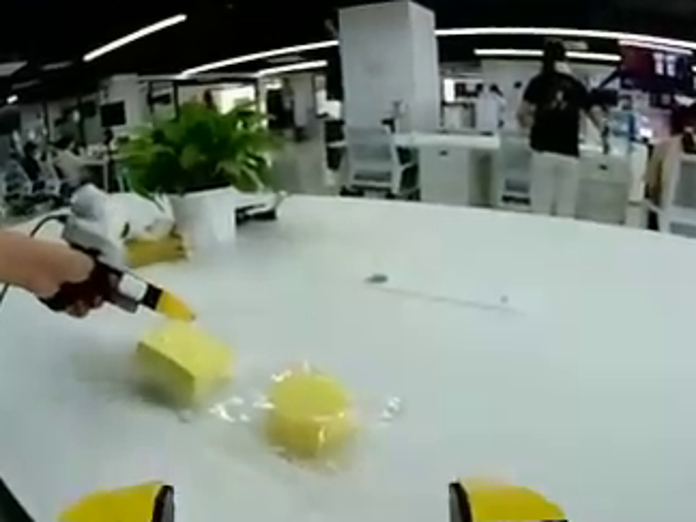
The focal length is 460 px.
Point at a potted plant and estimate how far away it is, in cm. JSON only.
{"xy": [200, 155], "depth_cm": 87.8}
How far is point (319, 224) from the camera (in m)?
1.110
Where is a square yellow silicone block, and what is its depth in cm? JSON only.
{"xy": [185, 361], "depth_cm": 45.2}
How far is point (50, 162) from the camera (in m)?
4.977
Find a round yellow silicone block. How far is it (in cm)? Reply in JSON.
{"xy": [314, 419], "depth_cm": 36.6}
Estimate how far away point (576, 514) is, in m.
0.268
